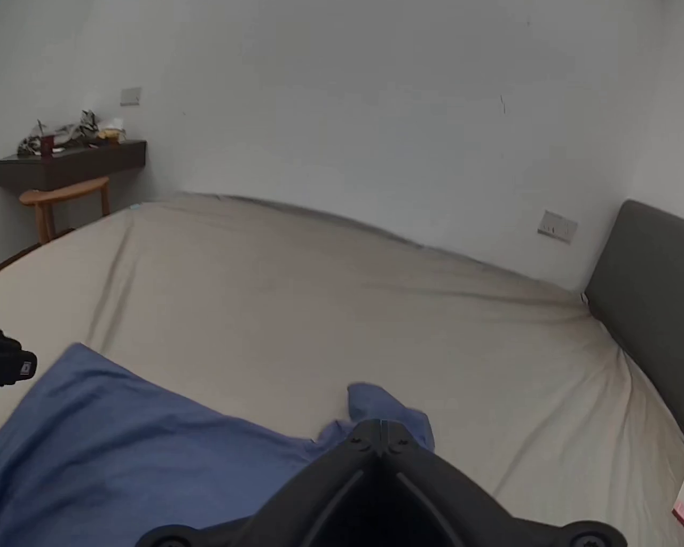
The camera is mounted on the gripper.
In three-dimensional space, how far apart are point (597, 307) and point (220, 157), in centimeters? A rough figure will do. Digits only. 177
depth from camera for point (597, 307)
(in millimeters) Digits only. 948
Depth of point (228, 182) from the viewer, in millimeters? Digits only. 1323
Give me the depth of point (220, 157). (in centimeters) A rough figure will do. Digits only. 128
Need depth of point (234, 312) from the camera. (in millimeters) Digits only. 599
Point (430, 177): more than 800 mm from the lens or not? Yes
